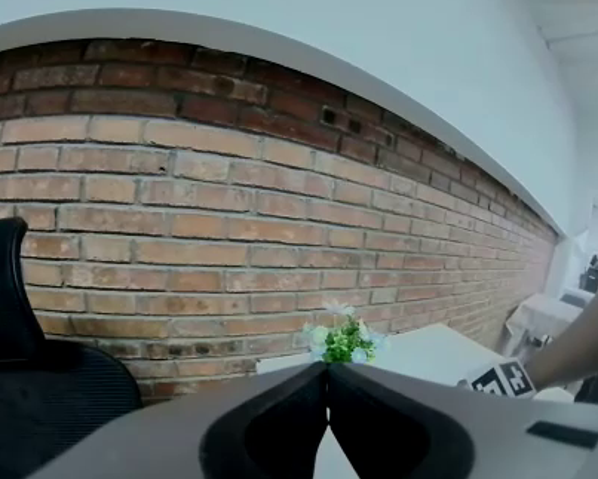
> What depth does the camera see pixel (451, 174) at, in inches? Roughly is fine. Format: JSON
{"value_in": 28}
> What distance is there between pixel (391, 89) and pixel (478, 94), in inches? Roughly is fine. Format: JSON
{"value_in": 15}
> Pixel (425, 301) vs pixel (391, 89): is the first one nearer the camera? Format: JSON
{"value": false}
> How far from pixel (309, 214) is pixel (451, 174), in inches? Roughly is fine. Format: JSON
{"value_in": 23}
